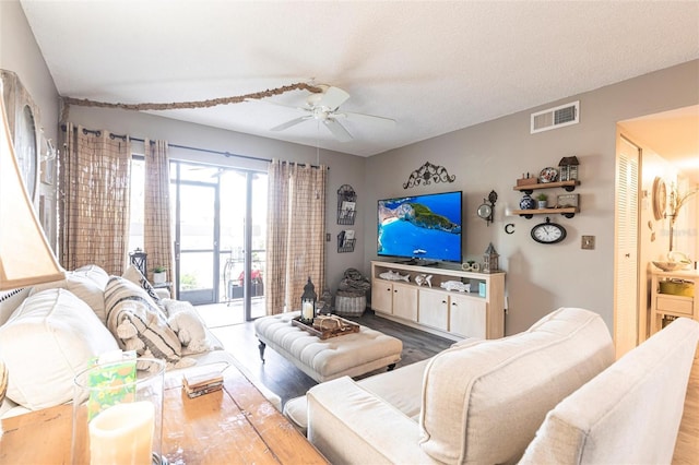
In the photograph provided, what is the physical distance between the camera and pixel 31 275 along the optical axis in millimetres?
535

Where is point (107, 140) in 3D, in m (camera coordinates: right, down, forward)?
(-2.55, -0.97, 3.26)

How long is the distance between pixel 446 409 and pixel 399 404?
80 centimetres

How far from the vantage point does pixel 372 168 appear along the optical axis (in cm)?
531

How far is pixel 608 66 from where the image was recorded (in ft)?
7.97

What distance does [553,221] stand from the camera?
3.09 metres

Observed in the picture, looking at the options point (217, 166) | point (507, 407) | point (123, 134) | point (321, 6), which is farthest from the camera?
point (217, 166)

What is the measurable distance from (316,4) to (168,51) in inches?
49.0

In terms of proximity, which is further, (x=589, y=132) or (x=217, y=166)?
(x=217, y=166)

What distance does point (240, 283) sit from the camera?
4.98 meters

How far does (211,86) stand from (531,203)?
3.31m

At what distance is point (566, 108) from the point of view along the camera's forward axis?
9.78 feet

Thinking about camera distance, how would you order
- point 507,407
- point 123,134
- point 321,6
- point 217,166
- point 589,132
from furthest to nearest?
point 217,166 → point 123,134 → point 589,132 → point 321,6 → point 507,407

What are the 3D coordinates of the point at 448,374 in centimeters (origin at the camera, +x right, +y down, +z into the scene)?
(25, 35, 77)

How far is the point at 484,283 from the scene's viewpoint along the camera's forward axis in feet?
11.0

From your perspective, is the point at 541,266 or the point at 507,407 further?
the point at 541,266

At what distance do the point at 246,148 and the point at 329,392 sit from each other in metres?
3.77

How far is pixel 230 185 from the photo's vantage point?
4457mm

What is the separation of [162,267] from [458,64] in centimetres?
361

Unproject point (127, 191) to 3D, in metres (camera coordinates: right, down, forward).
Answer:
(-2.43, -0.45, 3.38)

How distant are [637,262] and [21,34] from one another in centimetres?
538

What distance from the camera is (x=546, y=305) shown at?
10.3ft

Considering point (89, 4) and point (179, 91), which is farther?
point (179, 91)
